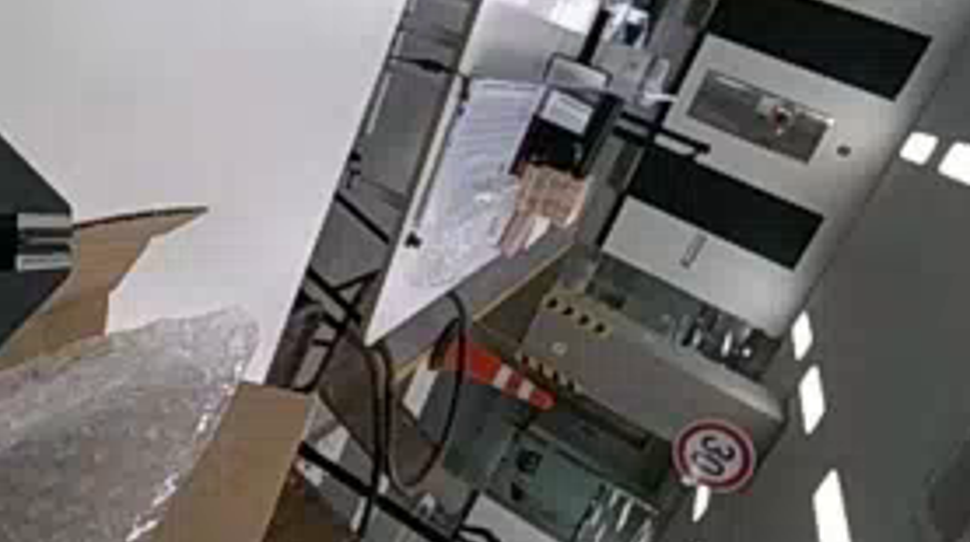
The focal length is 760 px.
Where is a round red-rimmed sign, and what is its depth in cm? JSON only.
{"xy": [712, 445], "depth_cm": 453.1}
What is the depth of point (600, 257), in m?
10.476
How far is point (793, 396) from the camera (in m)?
7.490
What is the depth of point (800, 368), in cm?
777.7
